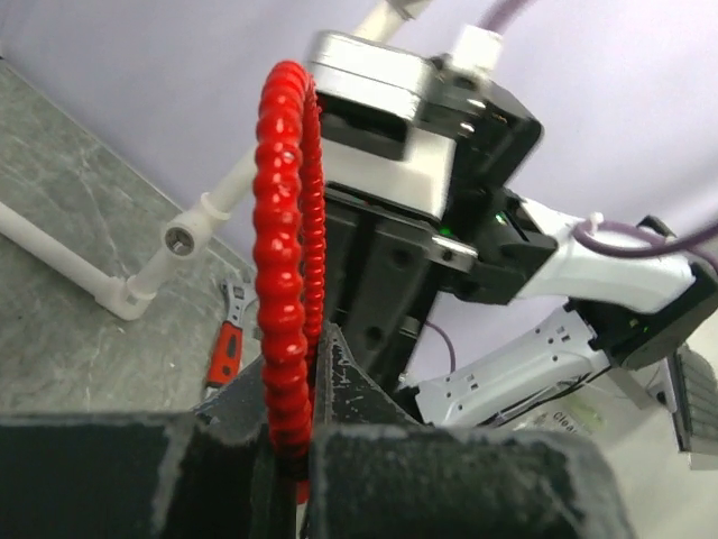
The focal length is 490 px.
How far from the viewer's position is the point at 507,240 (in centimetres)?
30.3

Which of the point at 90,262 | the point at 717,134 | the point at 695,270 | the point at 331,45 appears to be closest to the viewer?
the point at 331,45

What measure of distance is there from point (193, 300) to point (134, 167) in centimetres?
28.5

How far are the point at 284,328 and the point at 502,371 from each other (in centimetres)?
48.8

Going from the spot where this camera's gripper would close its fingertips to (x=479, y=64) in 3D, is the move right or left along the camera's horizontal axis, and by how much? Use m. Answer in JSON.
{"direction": "right", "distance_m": 0.056}

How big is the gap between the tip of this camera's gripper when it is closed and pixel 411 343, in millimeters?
81

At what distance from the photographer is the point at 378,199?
196 mm

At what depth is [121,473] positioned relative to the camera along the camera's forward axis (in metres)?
0.03

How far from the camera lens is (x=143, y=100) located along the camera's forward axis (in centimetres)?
71.3

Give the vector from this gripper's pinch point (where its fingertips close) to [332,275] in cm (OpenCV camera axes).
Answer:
(0.3, -1.6, 4.2)

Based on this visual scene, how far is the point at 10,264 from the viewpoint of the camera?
0.47 metres

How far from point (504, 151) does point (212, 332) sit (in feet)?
1.51

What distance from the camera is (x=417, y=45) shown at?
649mm

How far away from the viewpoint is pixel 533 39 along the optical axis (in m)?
0.66

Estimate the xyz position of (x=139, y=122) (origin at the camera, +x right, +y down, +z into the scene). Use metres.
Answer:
(-0.338, -0.225, 0.728)

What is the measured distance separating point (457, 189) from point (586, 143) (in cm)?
54.3

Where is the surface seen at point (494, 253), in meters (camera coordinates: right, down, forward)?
(0.082, -0.010, 0.300)

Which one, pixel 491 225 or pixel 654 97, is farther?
pixel 654 97

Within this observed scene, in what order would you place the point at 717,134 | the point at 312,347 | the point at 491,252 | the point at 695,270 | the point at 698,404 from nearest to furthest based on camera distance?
the point at 312,347 → the point at 491,252 → the point at 695,270 → the point at 717,134 → the point at 698,404

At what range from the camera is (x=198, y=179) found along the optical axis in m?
0.76

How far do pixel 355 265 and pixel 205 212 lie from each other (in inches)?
11.50

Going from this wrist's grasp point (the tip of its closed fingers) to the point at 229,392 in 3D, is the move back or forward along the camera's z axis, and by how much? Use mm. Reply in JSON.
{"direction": "back", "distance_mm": 61}

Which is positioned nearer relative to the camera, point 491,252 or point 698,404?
point 491,252

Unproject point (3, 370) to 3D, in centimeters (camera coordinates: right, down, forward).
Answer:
(-30.9, 8.8, 40.3)

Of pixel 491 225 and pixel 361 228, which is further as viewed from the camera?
pixel 491 225

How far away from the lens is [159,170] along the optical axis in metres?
0.76

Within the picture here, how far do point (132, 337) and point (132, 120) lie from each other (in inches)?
14.97
